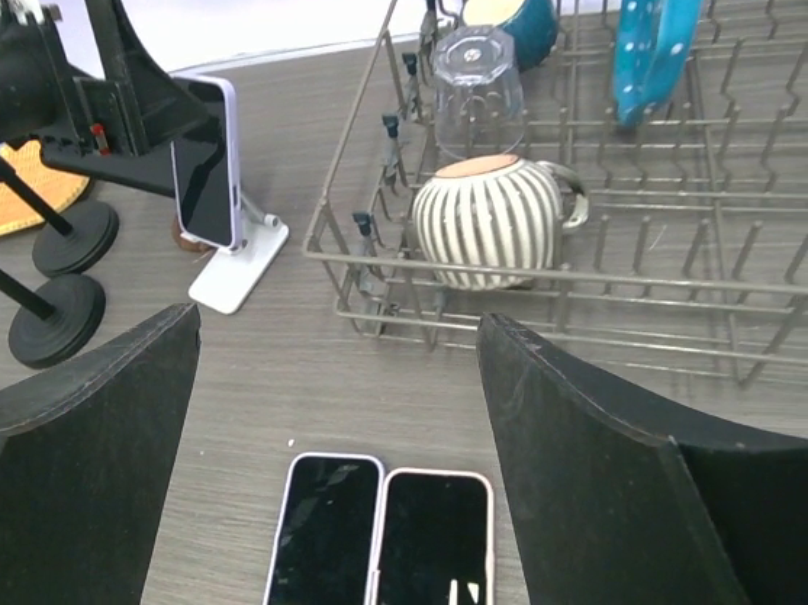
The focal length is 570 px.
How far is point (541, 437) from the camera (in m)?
0.100
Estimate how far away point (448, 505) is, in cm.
37.7
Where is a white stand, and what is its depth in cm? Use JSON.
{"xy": [232, 272], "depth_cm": 56.7}
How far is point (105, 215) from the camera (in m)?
0.676
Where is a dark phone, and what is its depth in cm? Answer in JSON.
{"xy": [322, 550], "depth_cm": 38.6}
